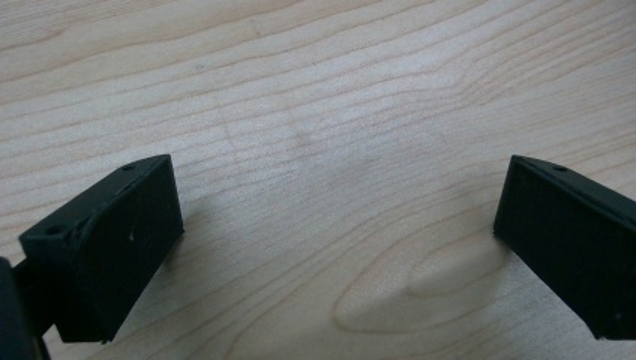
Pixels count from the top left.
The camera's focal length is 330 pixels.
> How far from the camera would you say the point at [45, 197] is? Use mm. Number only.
127
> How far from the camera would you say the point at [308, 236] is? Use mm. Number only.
129
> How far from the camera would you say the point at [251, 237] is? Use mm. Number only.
128
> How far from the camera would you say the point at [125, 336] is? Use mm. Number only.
117
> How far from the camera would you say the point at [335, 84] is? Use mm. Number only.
146
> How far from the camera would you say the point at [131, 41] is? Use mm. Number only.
145
